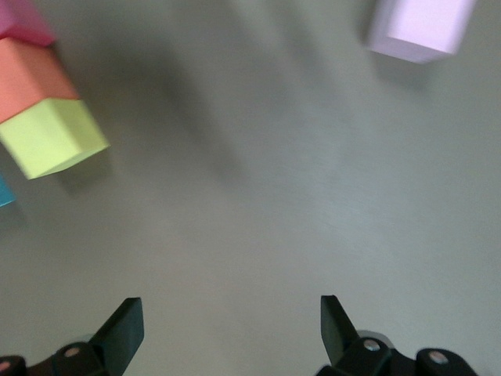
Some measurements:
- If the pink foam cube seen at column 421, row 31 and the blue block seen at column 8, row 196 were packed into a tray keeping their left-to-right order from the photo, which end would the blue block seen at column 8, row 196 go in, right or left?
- Left.
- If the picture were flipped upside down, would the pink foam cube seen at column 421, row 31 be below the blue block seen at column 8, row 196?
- Yes.
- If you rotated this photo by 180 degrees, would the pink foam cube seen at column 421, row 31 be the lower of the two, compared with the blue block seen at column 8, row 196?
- Yes.
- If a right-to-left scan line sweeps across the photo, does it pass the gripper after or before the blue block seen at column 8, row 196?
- Before.
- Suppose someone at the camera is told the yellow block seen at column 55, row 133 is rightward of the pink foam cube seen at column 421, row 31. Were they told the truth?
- No.
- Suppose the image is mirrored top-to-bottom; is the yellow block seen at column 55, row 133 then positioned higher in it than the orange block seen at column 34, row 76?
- Yes.
